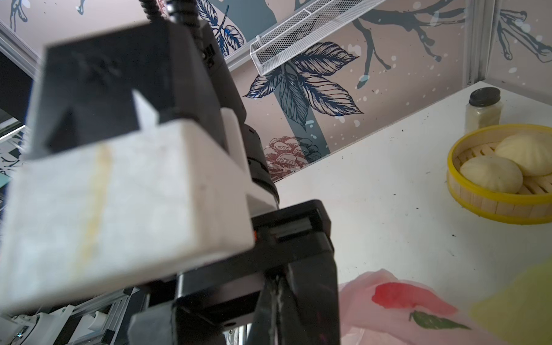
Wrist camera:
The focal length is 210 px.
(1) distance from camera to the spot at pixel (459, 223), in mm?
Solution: 379 millimetres
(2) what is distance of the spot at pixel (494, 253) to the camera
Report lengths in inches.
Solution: 13.1 inches
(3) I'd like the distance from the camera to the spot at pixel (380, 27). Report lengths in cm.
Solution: 53.7 centimetres
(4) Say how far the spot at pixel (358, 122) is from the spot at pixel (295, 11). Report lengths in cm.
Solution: 36.4 centimetres
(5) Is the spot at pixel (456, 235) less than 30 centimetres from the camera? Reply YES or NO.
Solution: NO
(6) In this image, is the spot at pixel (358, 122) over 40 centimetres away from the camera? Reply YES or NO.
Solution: YES
